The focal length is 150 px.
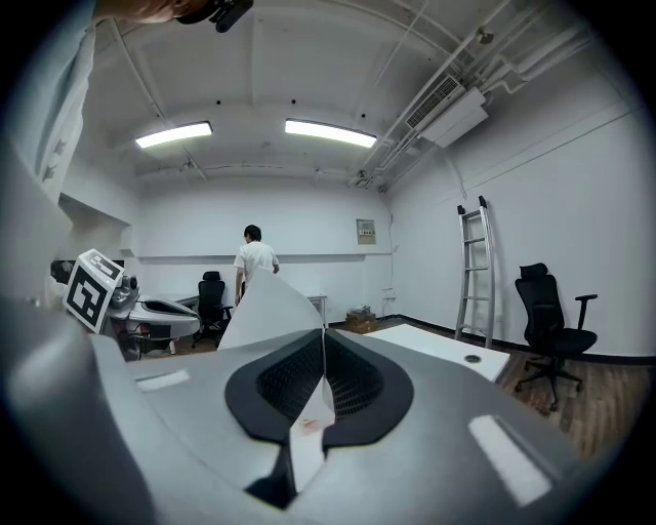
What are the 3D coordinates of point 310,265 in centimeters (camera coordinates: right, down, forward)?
(-29.8, 12.0, 267.5)

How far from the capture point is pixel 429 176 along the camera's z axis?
6.675ft

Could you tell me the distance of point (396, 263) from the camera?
2936 millimetres

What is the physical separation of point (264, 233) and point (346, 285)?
67.49 inches

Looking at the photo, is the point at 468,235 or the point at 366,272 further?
the point at 366,272

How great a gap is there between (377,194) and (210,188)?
10.839 ft

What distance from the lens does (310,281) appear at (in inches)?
104.50

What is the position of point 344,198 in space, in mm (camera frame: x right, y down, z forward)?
(345, -1165, 2902)

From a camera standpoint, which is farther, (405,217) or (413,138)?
(405,217)

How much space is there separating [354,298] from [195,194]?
3555 mm

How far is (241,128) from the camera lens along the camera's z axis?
1.659 m

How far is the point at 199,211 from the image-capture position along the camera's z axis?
87.66 inches

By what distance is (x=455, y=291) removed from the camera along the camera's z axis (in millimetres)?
1746

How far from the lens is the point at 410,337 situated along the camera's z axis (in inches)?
24.12

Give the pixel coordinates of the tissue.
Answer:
(261, 313)

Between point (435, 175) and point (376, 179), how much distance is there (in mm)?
1152

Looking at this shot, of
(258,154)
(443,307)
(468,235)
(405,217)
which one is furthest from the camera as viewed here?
(405,217)

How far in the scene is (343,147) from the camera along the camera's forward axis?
7.326 ft
